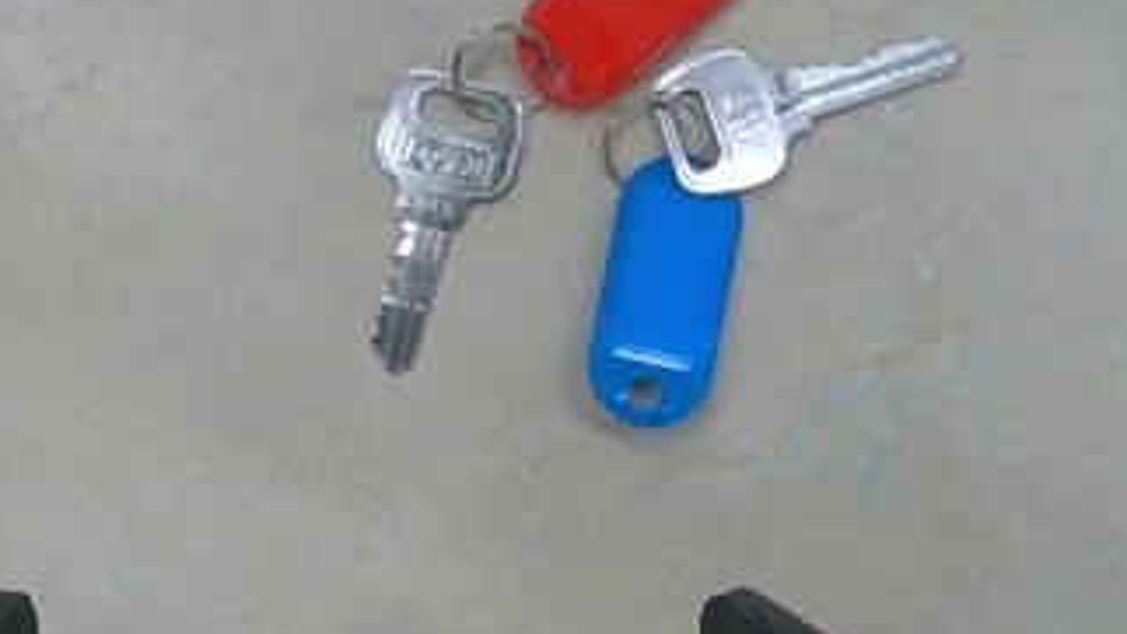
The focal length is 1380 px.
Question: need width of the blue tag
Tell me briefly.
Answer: Close to 2.2 cm.

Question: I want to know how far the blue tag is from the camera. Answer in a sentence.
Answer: Its depth is about 23.9 cm.

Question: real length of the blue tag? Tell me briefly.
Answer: Best guess, 4.2 cm.

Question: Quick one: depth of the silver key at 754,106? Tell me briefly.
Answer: Close to 23.8 cm.

